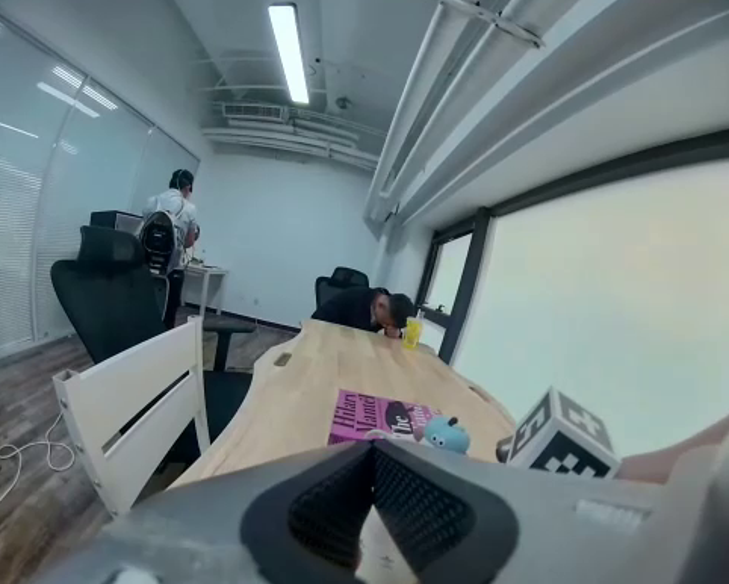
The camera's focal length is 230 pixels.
Q: Which sits further from the lens, the spot at pixel (418, 454) or the spot at pixel (484, 270)?
A: spot at pixel (484, 270)
Q: Which sits further from the lens, the spot at pixel (265, 136) or the spot at pixel (341, 416)?
A: spot at pixel (265, 136)
Q: Camera distance of the spot at pixel (309, 297) in feet? A rough figure will do. Digits only.
A: 11
Q: What's the z-distance of the spot at pixel (257, 262) from the camera in feet? A rough figure will do. Digits only.
A: 11
